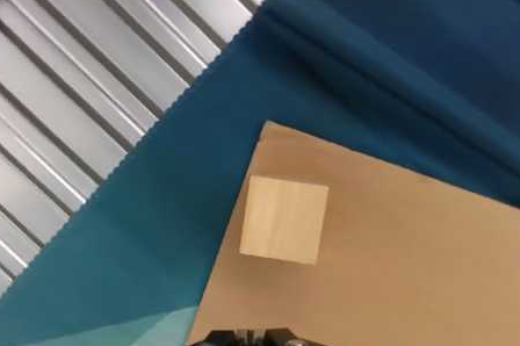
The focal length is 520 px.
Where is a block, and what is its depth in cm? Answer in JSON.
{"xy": [287, 203], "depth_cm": 39.4}
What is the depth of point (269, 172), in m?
0.451
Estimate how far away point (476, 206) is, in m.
0.448
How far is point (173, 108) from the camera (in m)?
0.454
